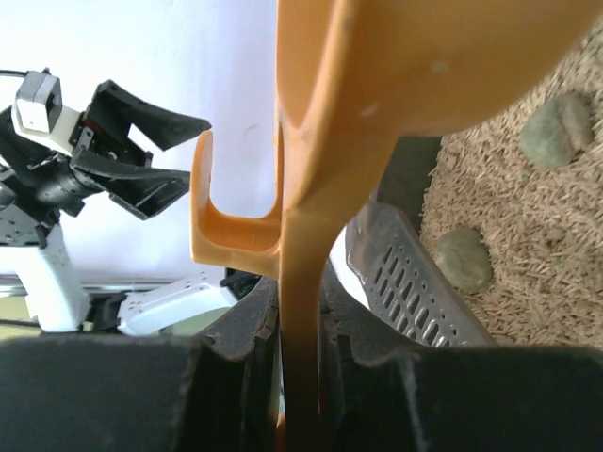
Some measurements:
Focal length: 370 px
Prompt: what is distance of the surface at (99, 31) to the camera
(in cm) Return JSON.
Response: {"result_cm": 66.1}

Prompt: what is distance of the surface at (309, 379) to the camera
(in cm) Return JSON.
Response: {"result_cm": 9.9}

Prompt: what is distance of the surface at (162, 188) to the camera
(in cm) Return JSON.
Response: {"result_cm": 40.6}

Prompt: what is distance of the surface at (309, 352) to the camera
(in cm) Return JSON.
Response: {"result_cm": 9.7}

